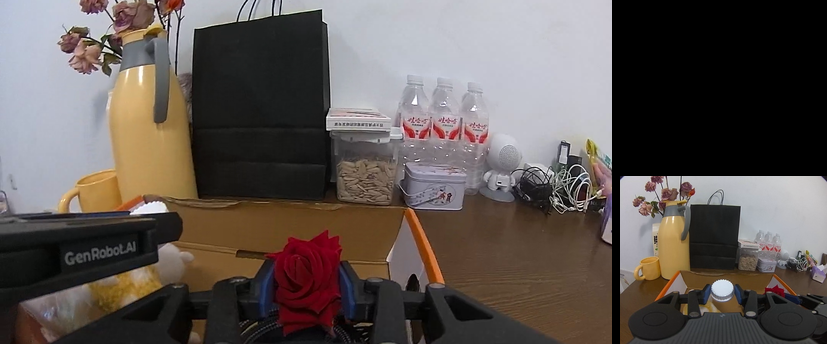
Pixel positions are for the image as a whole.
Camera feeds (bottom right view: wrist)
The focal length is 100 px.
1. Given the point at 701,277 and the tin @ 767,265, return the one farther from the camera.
the tin @ 767,265
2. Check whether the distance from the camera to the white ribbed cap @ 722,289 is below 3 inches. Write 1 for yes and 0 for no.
0
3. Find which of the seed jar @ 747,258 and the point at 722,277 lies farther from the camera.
the seed jar @ 747,258
